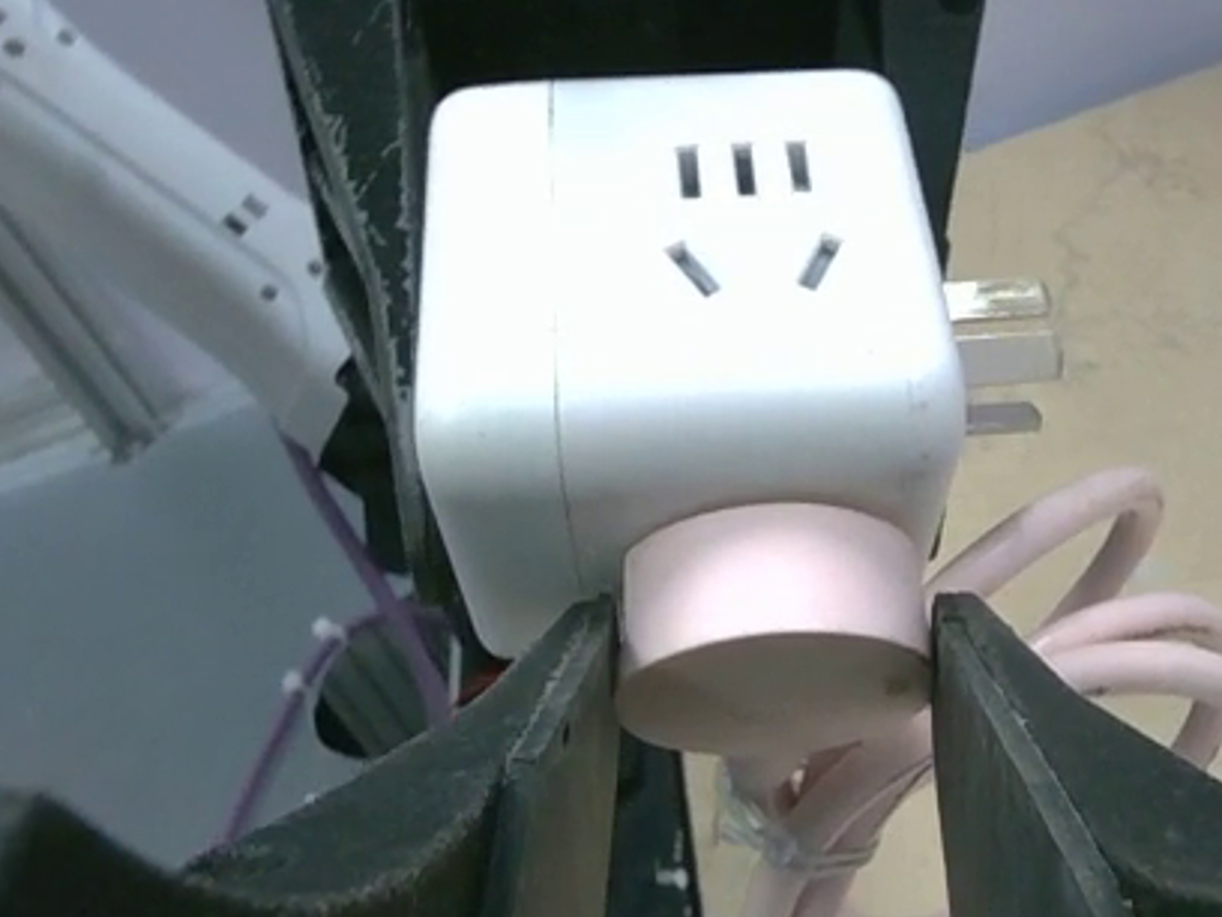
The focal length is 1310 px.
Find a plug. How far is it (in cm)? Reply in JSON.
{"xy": [687, 334], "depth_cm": 13.5}
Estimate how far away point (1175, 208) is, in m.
0.644
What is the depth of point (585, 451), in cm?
13.1
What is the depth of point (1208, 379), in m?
0.544
